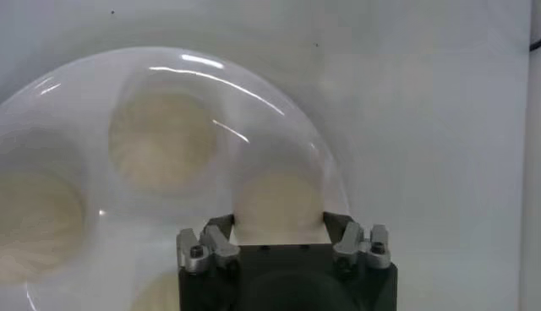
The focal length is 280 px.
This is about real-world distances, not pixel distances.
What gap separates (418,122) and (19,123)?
35.4 cm

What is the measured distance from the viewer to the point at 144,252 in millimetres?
245

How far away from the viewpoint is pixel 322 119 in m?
0.272

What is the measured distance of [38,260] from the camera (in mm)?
222

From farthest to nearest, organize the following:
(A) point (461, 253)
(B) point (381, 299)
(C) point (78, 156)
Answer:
(A) point (461, 253) → (C) point (78, 156) → (B) point (381, 299)

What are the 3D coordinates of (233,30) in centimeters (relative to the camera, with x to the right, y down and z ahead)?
(-3.8, -12.1, 26.4)

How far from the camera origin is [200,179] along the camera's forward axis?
0.821ft

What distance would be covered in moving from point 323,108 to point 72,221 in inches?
9.76

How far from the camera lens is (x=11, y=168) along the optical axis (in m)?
0.240

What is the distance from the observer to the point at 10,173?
243 mm

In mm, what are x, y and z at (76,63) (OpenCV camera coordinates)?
(-158, -76, 223)

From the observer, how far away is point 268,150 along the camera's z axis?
0.266m

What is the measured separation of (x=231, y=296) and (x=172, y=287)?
14.8 cm

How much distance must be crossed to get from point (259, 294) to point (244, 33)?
230 millimetres

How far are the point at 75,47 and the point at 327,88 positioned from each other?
231mm

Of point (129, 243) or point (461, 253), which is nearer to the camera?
point (129, 243)

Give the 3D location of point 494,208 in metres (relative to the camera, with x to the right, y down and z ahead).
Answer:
(0.233, 0.052, 0.292)

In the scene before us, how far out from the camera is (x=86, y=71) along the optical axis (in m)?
0.226

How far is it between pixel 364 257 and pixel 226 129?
153 mm

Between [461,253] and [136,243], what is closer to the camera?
[136,243]

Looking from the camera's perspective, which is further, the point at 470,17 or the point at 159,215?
the point at 470,17

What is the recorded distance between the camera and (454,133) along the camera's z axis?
0.950 feet

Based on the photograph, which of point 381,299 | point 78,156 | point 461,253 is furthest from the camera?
point 461,253
